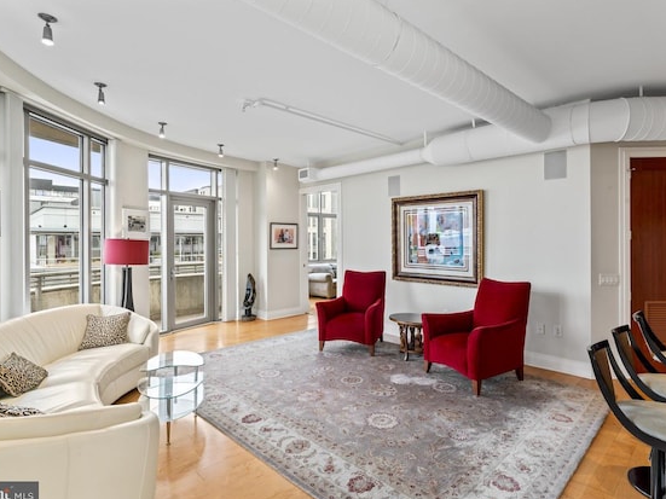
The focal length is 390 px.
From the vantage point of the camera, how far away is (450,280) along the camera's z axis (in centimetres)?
501

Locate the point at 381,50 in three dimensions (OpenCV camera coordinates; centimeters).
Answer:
(26, -106, 209)

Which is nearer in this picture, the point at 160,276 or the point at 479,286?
the point at 479,286

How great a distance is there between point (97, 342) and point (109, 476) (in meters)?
2.39

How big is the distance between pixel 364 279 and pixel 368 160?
5.78 ft

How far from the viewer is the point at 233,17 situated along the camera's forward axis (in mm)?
2485

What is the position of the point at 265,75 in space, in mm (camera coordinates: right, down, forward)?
(-569, -1469, 3339)

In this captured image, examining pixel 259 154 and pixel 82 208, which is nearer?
pixel 82 208

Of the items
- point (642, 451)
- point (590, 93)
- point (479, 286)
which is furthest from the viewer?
point (479, 286)

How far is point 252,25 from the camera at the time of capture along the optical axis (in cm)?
258

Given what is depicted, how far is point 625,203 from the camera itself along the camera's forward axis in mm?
3815

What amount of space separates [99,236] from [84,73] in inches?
89.9

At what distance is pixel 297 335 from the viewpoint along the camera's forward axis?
585cm

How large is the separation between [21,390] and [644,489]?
3949 millimetres

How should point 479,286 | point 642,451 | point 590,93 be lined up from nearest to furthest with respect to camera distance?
point 642,451 → point 590,93 → point 479,286

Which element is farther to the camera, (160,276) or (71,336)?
(160,276)

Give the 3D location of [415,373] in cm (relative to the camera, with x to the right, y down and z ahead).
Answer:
(87, 131, 411)

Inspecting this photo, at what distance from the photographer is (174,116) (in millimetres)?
4462

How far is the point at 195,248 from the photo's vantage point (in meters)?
6.57

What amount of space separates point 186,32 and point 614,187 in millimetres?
4032

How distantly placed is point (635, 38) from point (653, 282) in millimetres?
2394

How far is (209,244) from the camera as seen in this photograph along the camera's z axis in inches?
265

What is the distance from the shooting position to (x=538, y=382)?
3808 mm
